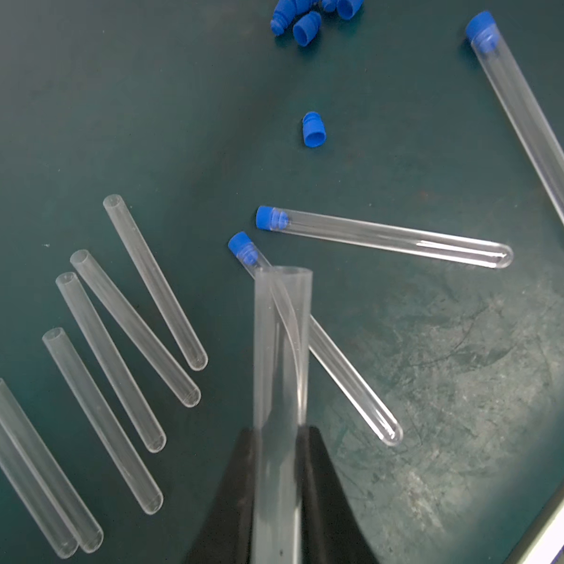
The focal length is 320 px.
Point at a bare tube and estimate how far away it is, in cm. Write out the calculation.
Position in the image: (80, 304)
Endpoints: (62, 274), (160, 449)
Size in the image = √((160 - 62)² + (449 - 274)²) = 201 px
Actual size ≈ 15.5 cm
Distance from the camera = focal length · actual size / size in the image = 320 · 15.5 / 201 = 24.7 cm
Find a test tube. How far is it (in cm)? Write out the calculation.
Position in the image: (424, 243)
Endpoints: (256, 215), (512, 258)
Size in the image = √((512 - 256)² + (258 - 215)²) = 260 px
Actual size ≈ 16.4 cm
Distance from the camera = focal length · actual size / size in the image = 320 · 16.4 / 260 = 20.2 cm
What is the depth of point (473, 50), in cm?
21.5
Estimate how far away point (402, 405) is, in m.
0.192
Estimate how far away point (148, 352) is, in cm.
23.3
